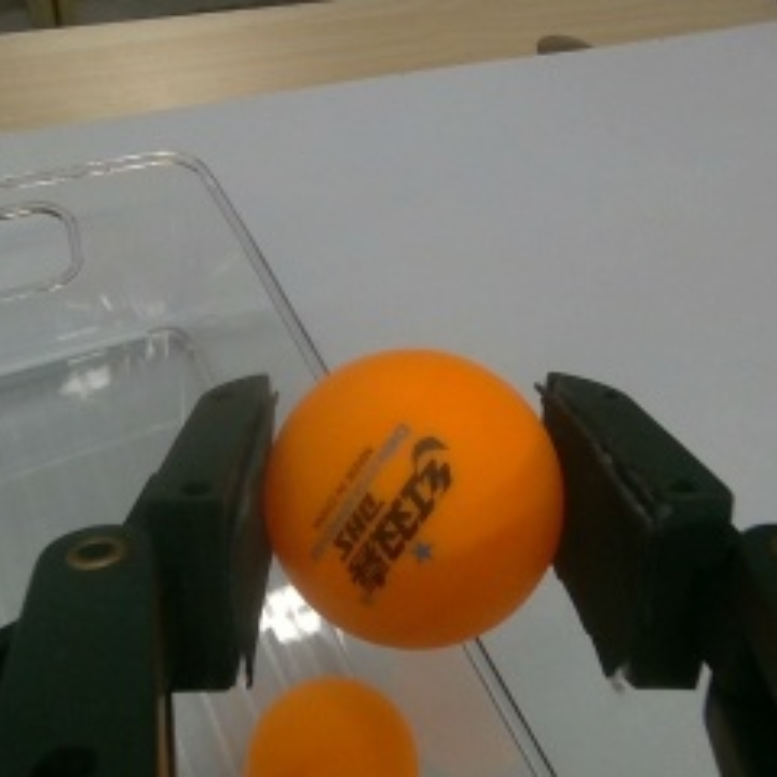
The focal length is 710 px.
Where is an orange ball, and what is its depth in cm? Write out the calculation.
Pixel: (412, 490)
Edge pixels: (309, 393), (519, 603)
Size in pixels = √((519 - 309)² + (603 - 393)²) = 297 px
True size ≈ 3.6 cm
Depth = focal length × true size / size in pixels = 710 × 3.6 / 297 = 8.6 cm
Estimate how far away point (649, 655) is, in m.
0.073
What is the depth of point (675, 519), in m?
0.068
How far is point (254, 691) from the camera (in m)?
0.192
